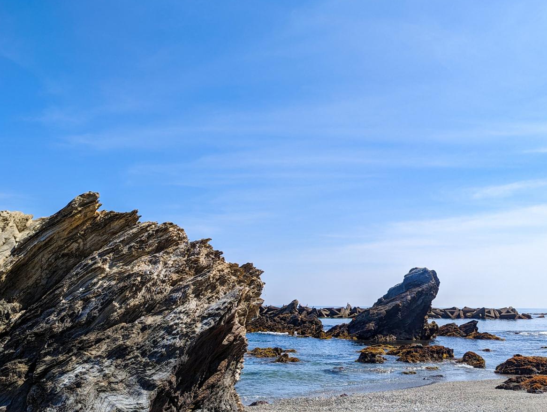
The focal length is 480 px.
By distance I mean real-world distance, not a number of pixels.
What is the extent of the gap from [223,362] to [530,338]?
79.5 m

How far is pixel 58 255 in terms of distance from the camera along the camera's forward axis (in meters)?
17.1

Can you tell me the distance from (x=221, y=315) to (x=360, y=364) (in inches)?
1351

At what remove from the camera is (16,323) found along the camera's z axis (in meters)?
15.1

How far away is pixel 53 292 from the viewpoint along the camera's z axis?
15228 millimetres

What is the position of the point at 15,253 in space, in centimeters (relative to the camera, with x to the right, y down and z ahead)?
(-953, 178, 1757)

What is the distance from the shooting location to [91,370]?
37.9 feet

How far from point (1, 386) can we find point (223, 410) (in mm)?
6172

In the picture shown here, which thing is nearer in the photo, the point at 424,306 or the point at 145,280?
the point at 145,280

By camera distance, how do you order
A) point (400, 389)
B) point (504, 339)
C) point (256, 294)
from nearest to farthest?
point (256, 294), point (400, 389), point (504, 339)

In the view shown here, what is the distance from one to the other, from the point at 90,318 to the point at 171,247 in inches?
144

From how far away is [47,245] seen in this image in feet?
56.4

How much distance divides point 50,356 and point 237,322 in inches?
212

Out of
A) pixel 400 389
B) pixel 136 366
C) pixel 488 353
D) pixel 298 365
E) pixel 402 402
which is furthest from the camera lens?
pixel 488 353

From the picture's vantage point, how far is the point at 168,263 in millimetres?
15329

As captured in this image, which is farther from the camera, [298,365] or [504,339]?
[504,339]

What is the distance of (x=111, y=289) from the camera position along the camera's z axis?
14.0 meters

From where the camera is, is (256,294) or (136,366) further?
(256,294)

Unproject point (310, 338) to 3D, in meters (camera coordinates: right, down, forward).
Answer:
(5.89, 21.46, 77.59)

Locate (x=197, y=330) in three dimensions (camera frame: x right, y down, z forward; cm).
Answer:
(-204, 333, 1275)

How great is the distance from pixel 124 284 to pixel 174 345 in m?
2.84

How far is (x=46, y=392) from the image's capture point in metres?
11.3

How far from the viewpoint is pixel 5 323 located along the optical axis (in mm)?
15571
